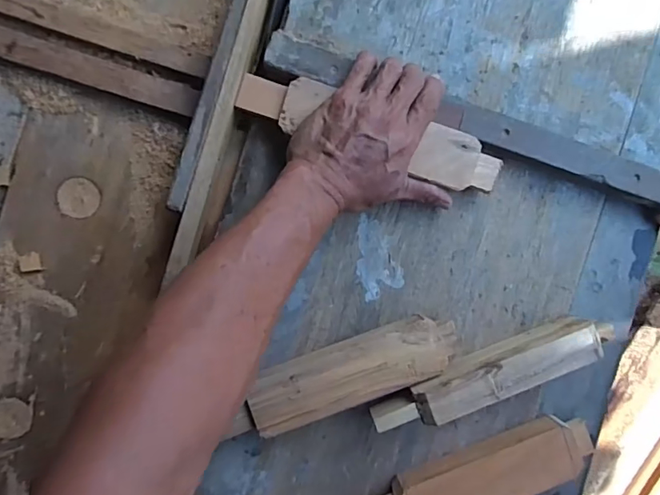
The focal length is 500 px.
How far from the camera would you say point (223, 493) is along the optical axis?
46.8 centimetres

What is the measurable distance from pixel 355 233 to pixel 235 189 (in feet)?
0.370

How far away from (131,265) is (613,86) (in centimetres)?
48.2

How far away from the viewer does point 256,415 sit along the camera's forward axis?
429 mm

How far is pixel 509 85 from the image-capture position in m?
0.460

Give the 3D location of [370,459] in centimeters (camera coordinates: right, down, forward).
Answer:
(3.9, 19.7, 46.6)

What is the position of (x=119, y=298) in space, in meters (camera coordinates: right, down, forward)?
(-0.183, 0.045, 0.466)

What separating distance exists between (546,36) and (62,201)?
46.5 centimetres

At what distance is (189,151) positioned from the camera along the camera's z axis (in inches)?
16.16

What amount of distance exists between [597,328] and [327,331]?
0.241 meters

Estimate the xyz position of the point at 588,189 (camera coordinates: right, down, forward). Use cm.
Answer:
(25.2, -5.6, 46.4)

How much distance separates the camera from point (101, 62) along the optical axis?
1.445ft

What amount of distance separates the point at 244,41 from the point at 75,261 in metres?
0.239

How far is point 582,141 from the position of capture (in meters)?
0.463

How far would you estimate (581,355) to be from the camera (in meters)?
0.415

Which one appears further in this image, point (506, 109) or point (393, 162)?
point (506, 109)

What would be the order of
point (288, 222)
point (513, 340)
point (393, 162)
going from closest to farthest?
point (288, 222), point (393, 162), point (513, 340)

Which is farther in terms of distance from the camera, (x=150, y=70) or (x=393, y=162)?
(x=150, y=70)

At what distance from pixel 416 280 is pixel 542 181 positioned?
154 millimetres

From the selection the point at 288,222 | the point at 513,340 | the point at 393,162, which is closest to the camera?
the point at 288,222

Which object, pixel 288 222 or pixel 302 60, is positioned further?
pixel 302 60

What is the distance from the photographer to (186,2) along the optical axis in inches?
18.01

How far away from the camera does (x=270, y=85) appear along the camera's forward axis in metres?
0.426
